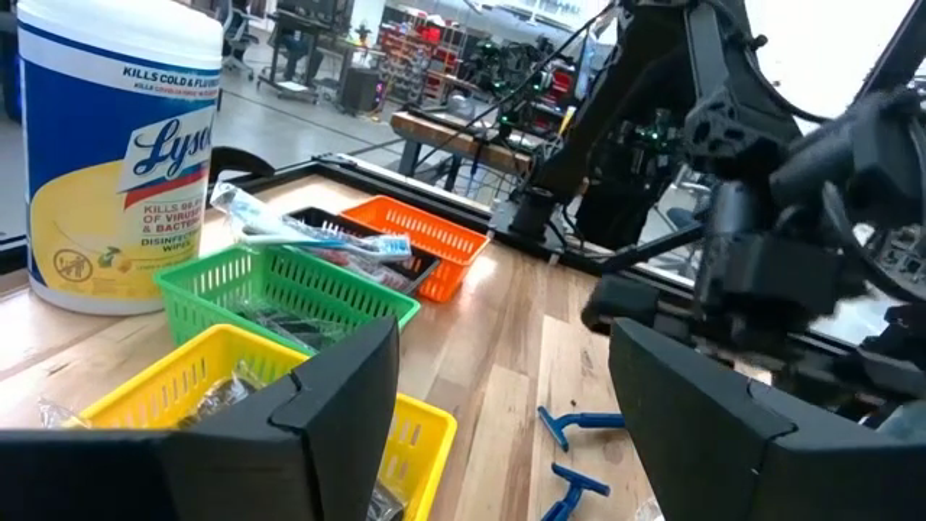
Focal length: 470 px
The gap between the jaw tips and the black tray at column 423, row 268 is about 39 cm.
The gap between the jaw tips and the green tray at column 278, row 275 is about 34 cm.
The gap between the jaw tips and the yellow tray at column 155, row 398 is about 22 cm.
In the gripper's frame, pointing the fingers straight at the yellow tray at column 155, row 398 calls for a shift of 17 cm left and 9 cm down.
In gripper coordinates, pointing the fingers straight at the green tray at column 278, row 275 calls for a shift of 17 cm left and 9 cm down.
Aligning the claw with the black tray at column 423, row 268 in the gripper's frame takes 6 cm left and 12 cm down.
